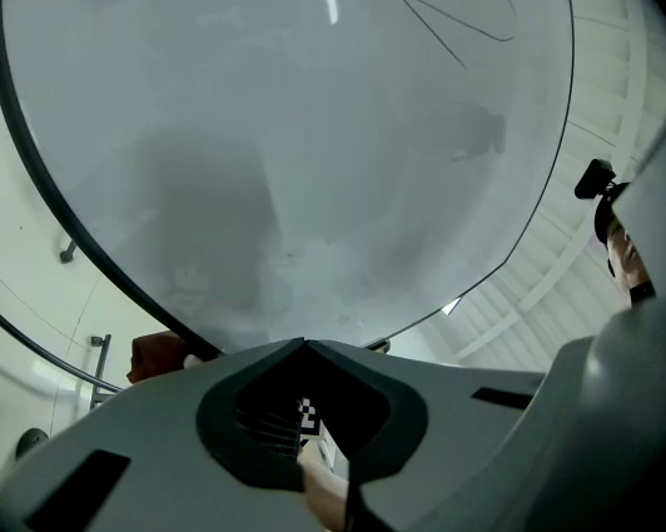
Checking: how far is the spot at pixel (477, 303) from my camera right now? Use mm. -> Approx. 2115 millimetres
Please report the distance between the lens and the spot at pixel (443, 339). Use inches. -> Approx. 108.3 inches
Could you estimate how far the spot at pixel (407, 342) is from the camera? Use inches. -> Approx. 109.5 inches
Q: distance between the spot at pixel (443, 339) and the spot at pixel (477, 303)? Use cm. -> Approx. 92.2 centimetres
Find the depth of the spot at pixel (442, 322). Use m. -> Approx. 2.857 metres
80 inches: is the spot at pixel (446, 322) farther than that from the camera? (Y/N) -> Y
